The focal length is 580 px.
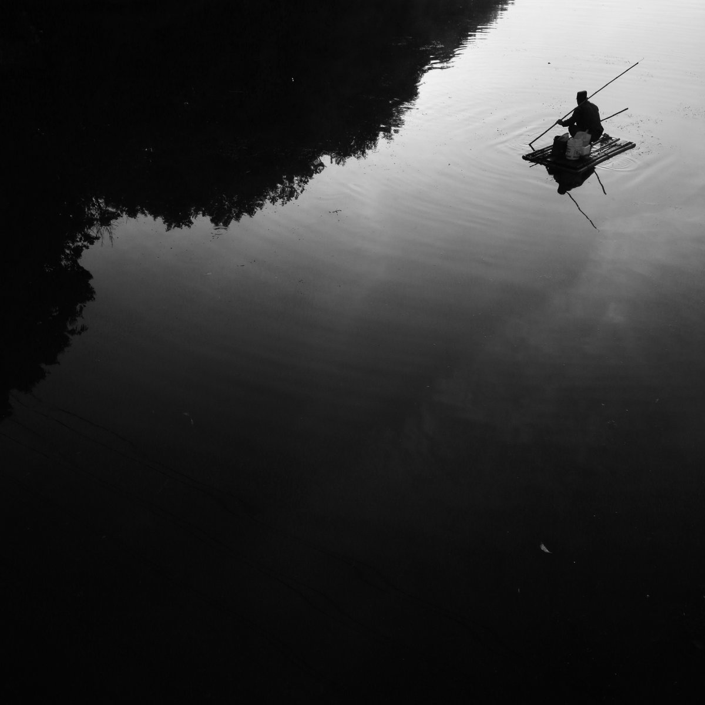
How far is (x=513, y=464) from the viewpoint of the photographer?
5.89m

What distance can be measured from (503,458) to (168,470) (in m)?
3.43

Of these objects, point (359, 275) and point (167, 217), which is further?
point (167, 217)

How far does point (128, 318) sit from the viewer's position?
811 cm

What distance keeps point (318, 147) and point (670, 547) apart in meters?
11.3

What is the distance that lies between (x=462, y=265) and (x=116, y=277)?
549 cm

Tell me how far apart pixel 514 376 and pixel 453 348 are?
87 cm

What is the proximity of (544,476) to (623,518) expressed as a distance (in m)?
0.78

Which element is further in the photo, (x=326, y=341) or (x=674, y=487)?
(x=326, y=341)

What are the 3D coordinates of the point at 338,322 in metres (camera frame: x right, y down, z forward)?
(-0.19, -0.41, 7.95)

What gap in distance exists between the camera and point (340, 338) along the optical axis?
7.67 meters

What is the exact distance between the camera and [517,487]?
5660 millimetres

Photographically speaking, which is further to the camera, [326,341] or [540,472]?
[326,341]

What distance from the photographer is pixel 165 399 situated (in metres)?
6.75

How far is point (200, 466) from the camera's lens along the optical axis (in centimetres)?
591

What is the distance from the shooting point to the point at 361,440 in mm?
6207

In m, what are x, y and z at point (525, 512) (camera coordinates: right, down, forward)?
(1.63, 1.51, 5.43)

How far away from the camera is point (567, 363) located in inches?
284

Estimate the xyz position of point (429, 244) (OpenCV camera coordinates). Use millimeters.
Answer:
(1329, -1855, 9914)

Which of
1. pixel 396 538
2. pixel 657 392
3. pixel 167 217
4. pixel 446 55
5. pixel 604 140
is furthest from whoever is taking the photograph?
pixel 446 55

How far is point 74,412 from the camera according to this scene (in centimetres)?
657

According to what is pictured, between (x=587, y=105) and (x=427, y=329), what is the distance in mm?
7568

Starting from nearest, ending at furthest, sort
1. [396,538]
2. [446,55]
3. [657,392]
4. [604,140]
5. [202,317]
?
[396,538] → [657,392] → [202,317] → [604,140] → [446,55]
